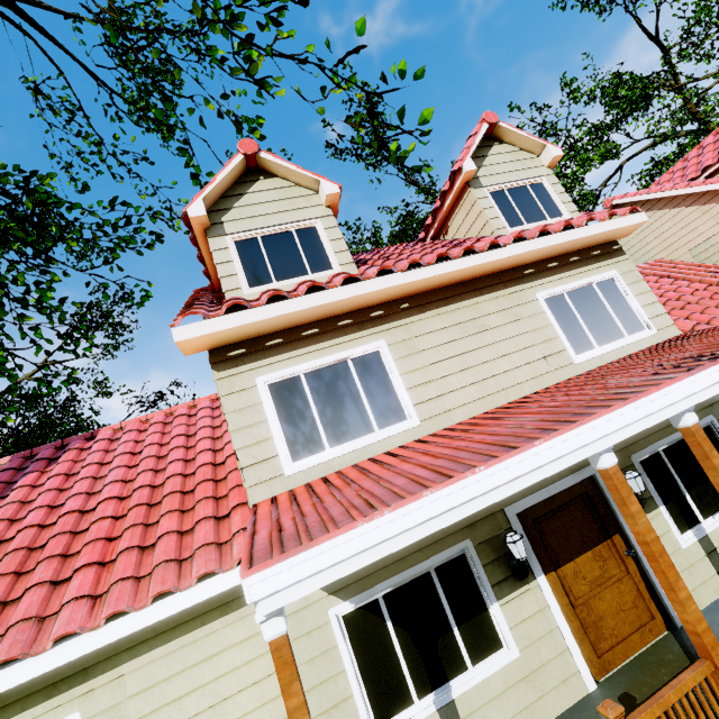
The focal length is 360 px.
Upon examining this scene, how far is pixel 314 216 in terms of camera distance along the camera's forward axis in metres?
6.15

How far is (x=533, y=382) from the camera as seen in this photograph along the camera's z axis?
5785 millimetres

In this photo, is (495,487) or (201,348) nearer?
(495,487)

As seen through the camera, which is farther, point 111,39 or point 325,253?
point 111,39

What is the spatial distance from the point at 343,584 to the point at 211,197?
5931 millimetres

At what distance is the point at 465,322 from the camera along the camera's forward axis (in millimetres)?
5961

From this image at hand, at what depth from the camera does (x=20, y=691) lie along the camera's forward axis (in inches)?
165

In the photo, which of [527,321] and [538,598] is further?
[527,321]

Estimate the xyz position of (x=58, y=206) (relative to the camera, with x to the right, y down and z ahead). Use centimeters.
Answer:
(-833, -425, 996)

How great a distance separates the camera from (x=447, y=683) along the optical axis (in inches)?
166

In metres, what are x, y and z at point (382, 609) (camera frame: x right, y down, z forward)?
(0.28, 3.02, 4.35)

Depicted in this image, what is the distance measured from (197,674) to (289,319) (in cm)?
468

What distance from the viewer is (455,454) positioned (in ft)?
12.3

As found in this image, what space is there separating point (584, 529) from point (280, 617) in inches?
183

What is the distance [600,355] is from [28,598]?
8965 millimetres

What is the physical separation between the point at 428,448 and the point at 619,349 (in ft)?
14.4

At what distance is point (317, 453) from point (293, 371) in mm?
1199

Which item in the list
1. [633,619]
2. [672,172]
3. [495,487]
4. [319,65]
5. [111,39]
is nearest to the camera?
[495,487]

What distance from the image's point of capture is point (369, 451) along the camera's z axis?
4949mm

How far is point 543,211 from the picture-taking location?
7.25 meters

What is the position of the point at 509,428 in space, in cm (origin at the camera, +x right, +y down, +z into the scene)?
(169, 78, 405)

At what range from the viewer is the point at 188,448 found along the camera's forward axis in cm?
690

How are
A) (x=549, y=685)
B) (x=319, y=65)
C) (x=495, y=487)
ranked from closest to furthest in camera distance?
1. (x=495, y=487)
2. (x=549, y=685)
3. (x=319, y=65)
